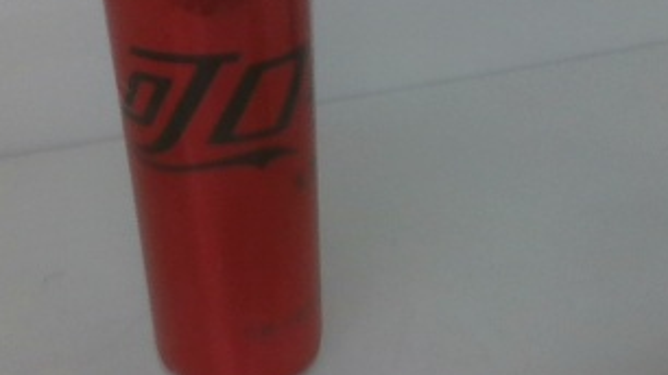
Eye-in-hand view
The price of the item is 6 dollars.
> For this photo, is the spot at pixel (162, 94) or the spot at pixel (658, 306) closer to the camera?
the spot at pixel (162, 94)
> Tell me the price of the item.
The price of the item is 6 dollars.
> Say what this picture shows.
A shiny red cylindrical object with black stylized lettering stands on a pale surface.
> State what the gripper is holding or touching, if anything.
No gripper is visible in the photo, so nothing can be seen being held or touched.
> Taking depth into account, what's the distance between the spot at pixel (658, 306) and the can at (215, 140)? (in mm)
191mm
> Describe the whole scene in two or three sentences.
A glossy red cylinder with dark lettering and a curved underline stands upright on a plain whitish-grey surface. Behind it is a plain pale background, separated from the surface by a slanted line. The image is slightly blurry and its top is cut off by the frame.
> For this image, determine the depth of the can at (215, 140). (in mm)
265mm
